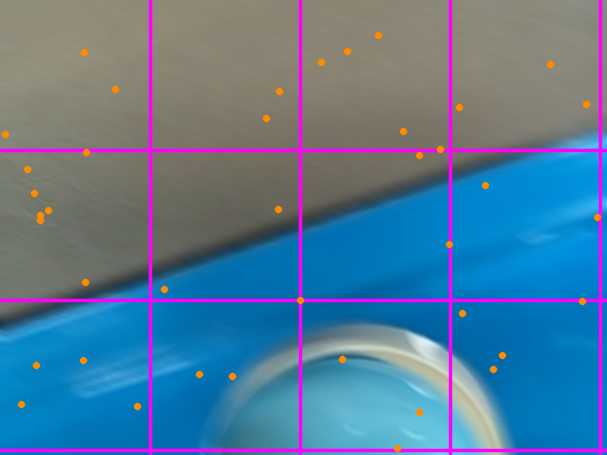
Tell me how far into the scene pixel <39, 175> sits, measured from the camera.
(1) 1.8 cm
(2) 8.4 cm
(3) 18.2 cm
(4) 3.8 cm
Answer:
3
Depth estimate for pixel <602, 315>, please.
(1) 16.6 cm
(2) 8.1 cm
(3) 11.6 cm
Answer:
1
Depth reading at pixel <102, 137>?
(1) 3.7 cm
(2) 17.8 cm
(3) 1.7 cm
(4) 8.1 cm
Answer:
2
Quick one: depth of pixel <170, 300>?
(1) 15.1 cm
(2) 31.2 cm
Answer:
1
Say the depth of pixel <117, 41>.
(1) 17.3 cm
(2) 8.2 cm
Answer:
1
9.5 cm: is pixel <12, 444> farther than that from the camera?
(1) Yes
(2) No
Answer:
1
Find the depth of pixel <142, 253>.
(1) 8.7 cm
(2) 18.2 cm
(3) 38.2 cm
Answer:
2
